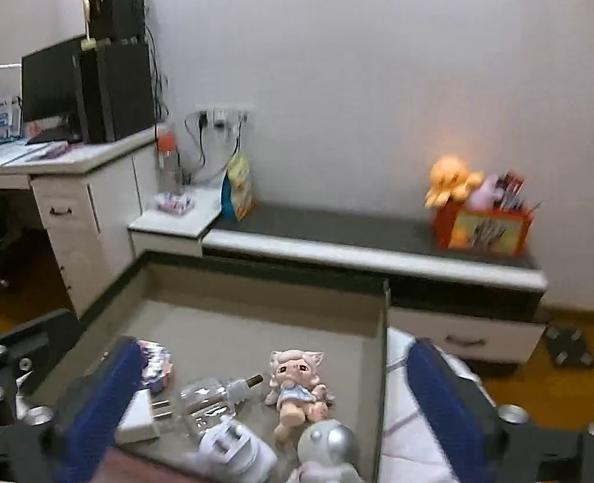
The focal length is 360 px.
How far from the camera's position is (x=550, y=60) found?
0.91 m

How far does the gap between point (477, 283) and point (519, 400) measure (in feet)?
1.60

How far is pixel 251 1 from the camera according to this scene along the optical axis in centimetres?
106.6

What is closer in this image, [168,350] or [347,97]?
[168,350]

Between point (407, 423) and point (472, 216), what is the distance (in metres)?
0.95

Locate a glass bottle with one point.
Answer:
(216,397)

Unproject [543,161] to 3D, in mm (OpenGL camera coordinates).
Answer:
(929, 300, -1088)

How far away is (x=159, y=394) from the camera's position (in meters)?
0.27

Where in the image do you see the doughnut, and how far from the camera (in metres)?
(155, 362), 0.278 metres

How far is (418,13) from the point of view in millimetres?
975

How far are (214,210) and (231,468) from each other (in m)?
1.14

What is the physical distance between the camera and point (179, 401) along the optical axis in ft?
0.88

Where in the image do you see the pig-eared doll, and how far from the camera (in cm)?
(297, 386), 25.5 cm

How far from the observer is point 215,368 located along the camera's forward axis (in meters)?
0.31

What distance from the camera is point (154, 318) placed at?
0.36 m

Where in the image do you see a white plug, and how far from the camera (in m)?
(233, 453), 0.185 m

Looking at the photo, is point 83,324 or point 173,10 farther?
point 173,10

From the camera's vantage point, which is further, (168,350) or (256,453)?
(168,350)

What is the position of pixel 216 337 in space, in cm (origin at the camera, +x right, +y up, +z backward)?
(-8.0, -9.6, -34.5)

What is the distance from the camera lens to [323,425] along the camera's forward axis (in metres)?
0.22

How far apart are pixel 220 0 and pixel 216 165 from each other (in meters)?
0.66
